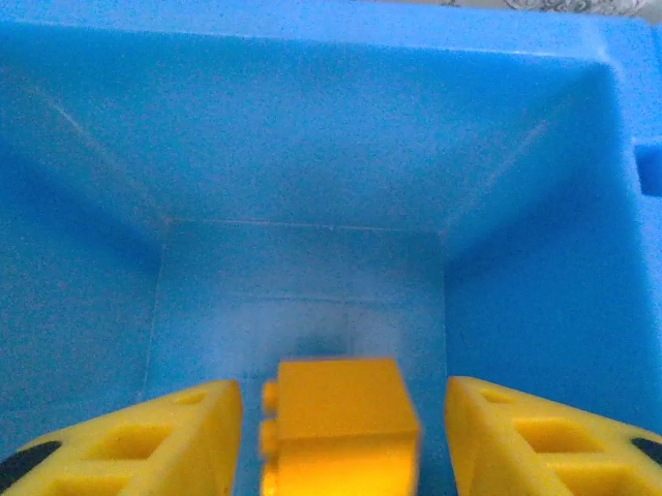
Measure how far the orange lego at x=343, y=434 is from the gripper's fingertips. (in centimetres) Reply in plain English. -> From the end effector fingertips to the orange lego at x=343, y=434 it is 1 centimetre.
